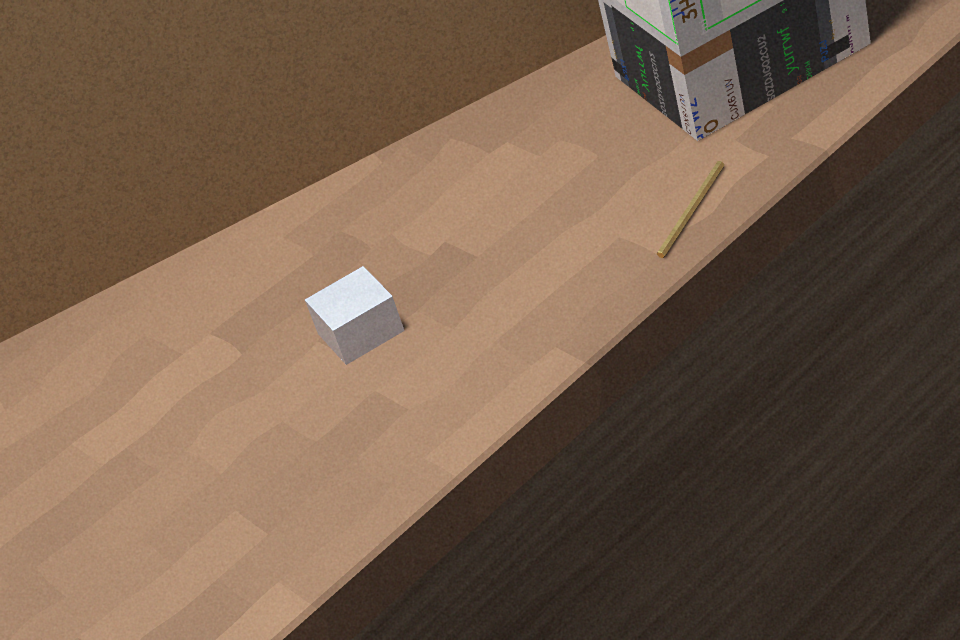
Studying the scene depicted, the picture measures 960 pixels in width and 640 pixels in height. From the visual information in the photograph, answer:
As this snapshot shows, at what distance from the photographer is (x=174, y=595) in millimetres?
763

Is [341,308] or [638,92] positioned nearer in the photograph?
[341,308]

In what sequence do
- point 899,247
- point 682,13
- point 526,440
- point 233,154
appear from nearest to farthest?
point 526,440, point 682,13, point 233,154, point 899,247

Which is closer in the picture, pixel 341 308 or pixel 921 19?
pixel 341 308

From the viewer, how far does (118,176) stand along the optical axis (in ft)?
2.882

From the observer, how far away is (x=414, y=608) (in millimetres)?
1568

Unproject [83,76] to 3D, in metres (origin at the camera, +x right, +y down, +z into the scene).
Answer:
(-0.163, -0.100, 0.845)

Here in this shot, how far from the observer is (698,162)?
2.876ft

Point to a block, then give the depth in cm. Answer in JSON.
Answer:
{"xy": [354, 315], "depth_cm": 82.5}

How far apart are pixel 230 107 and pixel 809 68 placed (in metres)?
0.253

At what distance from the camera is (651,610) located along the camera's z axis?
4.967 ft

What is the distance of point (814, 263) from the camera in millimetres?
1745

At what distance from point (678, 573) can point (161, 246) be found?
0.724 m

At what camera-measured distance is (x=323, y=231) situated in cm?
90.1

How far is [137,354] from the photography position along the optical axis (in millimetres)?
869

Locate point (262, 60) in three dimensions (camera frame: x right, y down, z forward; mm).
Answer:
(-93, -111, 881)

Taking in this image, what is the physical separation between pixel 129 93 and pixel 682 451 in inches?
33.33

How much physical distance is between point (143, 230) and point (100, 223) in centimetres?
2.1
